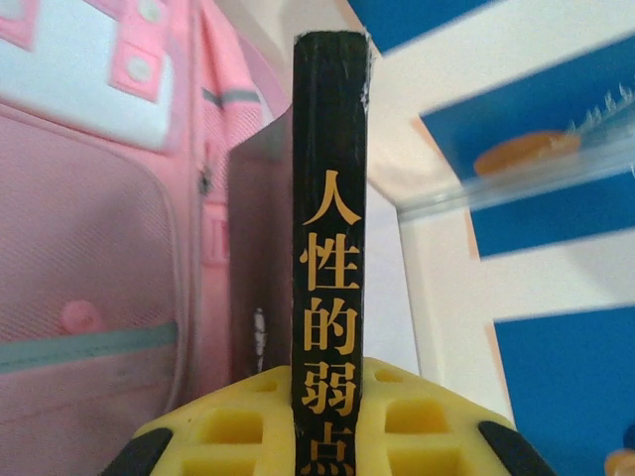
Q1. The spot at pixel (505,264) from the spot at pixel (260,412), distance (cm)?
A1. 70.4

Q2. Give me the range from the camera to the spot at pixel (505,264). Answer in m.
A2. 0.685

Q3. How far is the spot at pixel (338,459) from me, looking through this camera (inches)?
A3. 2.8

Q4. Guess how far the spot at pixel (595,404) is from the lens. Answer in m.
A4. 0.575

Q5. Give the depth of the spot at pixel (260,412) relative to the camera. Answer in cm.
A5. 7.0

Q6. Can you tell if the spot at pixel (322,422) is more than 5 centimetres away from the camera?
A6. Yes

